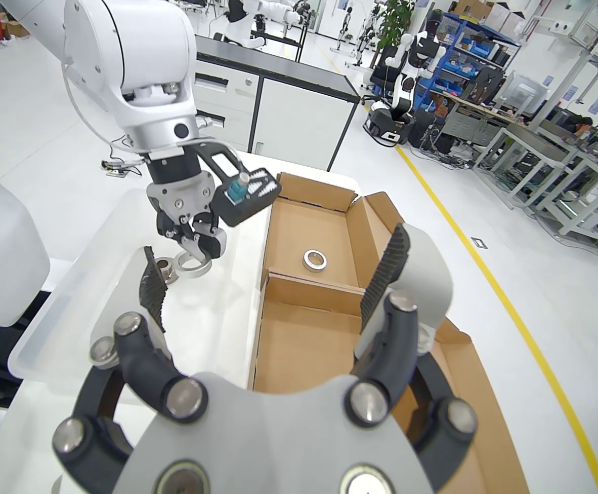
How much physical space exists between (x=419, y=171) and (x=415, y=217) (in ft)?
3.734

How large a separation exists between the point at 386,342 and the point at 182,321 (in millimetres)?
368

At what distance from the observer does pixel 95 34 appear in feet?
0.504

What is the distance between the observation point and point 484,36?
12.869ft

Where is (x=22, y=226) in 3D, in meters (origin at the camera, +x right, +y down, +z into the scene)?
(-0.414, -0.028, 0.314)

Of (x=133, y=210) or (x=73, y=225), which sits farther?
(x=73, y=225)

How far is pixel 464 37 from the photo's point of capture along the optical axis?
4014 millimetres

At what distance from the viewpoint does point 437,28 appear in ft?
8.810

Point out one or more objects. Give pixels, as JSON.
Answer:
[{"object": "ring", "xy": [191, 269]}, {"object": "short metal bushing", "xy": [165, 269]}]

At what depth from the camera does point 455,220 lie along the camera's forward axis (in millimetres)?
2462

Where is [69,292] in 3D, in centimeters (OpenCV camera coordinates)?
(-34.5, 6.9, 33.5)

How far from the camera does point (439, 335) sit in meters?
0.531

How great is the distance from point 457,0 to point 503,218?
3.926 m

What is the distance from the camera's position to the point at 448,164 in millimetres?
3584

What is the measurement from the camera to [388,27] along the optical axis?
404.5cm

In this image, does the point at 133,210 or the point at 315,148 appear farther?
the point at 315,148

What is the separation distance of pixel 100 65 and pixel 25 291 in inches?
15.54

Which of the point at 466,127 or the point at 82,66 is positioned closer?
the point at 82,66
